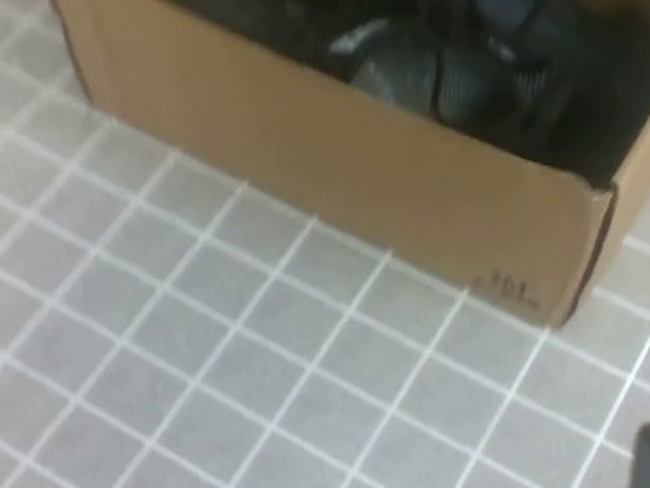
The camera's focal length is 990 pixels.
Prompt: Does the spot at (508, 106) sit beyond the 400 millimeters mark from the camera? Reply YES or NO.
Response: YES

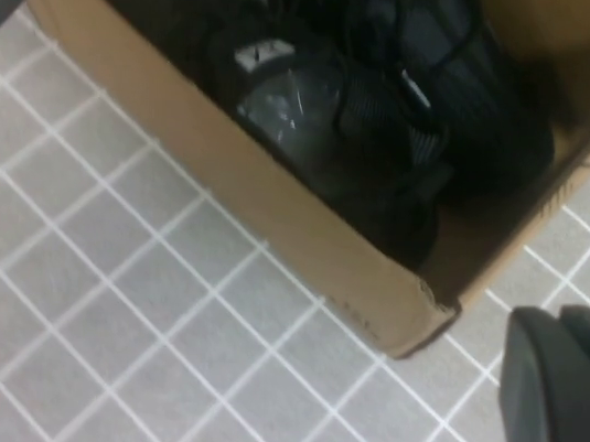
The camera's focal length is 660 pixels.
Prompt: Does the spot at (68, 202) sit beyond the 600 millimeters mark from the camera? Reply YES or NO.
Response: NO

